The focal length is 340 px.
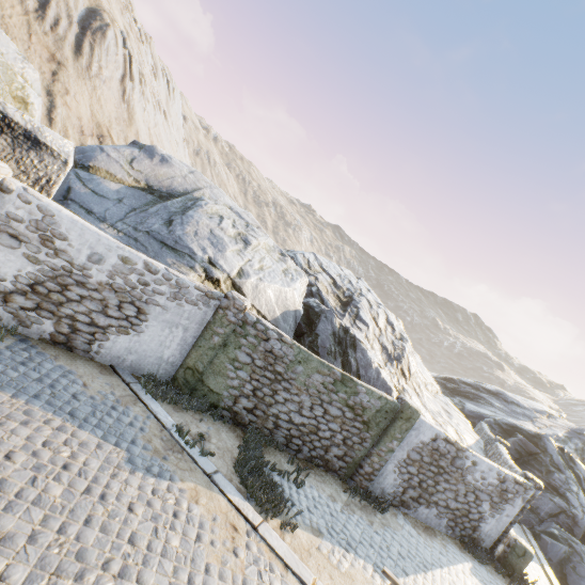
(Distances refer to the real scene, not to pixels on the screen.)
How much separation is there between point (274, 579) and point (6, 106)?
11.2 metres

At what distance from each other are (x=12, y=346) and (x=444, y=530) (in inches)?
545

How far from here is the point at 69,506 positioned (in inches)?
198

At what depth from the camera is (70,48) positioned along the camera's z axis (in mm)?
27095

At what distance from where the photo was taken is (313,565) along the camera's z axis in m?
6.71

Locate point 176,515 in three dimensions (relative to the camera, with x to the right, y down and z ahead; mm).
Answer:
(-2043, 3953, 5959)

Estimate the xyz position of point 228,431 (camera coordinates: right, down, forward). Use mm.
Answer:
(-1743, 3871, 9349)

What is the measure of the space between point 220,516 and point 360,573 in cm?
350

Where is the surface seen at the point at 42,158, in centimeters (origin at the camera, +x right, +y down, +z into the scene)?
(-606, -322, 852)

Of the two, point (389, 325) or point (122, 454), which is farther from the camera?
point (389, 325)

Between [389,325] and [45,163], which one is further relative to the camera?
[389,325]

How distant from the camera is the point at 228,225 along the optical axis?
1263 cm

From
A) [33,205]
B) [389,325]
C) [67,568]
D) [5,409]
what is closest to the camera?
[67,568]

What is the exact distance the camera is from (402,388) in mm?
17233

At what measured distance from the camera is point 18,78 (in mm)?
10776

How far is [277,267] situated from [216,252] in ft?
10.1

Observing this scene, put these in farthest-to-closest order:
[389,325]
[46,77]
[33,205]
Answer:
1. [46,77]
2. [389,325]
3. [33,205]

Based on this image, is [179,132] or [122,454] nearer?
[122,454]

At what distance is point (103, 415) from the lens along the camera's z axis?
713cm

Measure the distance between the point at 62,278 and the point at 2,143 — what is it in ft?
10.7

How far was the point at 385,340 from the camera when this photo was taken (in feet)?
62.8

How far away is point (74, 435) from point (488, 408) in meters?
28.9

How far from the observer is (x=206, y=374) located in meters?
9.53
